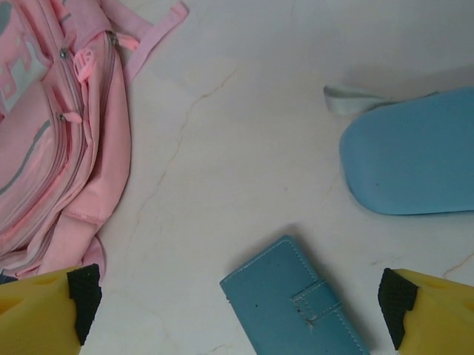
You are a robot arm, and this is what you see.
Prompt: For the TCP to reach the pencil case at 407,158, what translation is needed in the TCP frame?
1: right by 0.099m, up by 0.006m, forward by 0.088m
2: left by 0.099m, up by 0.006m, forward by 0.088m
Response: 1

